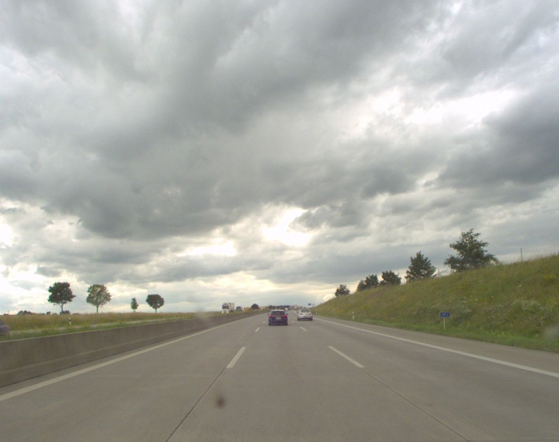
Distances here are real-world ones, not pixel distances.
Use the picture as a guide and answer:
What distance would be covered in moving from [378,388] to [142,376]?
5.26 metres

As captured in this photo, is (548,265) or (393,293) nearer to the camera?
(548,265)

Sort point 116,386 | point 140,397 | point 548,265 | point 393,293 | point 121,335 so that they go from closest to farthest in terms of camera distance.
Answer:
point 140,397
point 116,386
point 121,335
point 548,265
point 393,293

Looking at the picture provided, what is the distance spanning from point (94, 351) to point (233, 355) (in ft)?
14.4

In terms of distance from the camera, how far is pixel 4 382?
800 centimetres

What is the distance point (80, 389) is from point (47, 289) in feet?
243

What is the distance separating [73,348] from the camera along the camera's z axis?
11231 millimetres

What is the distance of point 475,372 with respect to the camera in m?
8.96

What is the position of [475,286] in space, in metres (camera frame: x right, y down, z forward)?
(16.60, 5.61, 35.49)

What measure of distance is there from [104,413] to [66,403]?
104 cm

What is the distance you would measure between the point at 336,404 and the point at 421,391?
1.97 metres

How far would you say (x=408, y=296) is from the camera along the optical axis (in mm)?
51699

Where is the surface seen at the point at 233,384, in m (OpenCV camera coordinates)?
(-0.93, 3.24, 7.92)

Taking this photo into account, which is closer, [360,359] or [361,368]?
[361,368]

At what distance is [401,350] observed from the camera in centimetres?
1398

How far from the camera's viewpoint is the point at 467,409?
5676 millimetres

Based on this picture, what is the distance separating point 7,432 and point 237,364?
21.9 ft

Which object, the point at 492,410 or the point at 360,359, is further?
the point at 360,359

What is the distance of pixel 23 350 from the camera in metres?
9.04

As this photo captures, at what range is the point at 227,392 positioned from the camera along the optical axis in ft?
23.0

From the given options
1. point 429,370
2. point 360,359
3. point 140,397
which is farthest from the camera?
point 360,359

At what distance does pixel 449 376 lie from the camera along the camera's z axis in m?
8.49

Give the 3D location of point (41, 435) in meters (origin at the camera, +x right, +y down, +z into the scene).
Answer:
(-2.93, 2.56, 4.61)
